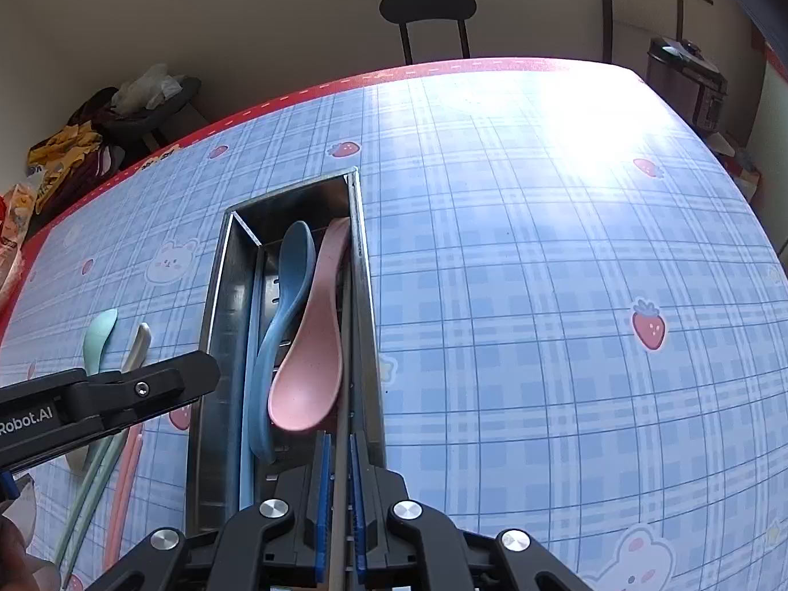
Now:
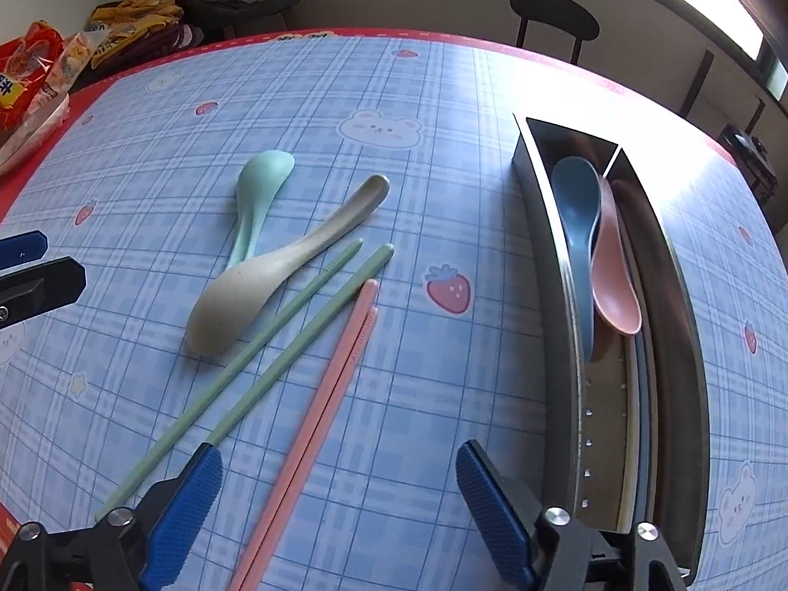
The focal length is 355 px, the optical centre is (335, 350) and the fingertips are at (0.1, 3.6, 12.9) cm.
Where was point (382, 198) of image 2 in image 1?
[148, 343]
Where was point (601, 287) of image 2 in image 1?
[293, 376]
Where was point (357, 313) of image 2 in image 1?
[128, 441]
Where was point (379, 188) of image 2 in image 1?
[142, 337]
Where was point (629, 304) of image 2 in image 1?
[326, 384]
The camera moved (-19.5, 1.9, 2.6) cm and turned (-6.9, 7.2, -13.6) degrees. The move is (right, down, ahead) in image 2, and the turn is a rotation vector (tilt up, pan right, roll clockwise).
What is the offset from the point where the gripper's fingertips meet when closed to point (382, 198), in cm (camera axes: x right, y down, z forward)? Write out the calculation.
Match in image 1: (148, 343)
Lens distortion: too large to triangulate
Depth: about 19.7 cm
Right of the camera: about 2.8 cm
Down from the camera: about -9.1 cm
Offset = (right, down, depth) - fingertips = (2.8, -9.1, 19.7) - (0.1, 3.6, 12.9) = (2.7, -12.7, 6.8) cm
Would closing now pinch that exact spot? no
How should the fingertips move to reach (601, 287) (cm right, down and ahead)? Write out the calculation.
Match in image 1: (293, 376)
Lens distortion: too large to triangulate
Depth: about 15.4 cm
Right of the camera: about 14.8 cm
Down from the camera: about -3.5 cm
Offset = (right, down, depth) - fingertips = (14.8, -3.5, 15.4) - (0.1, 3.6, 12.9) = (14.7, -7.1, 2.5) cm
Would closing now pinch that exact spot? no
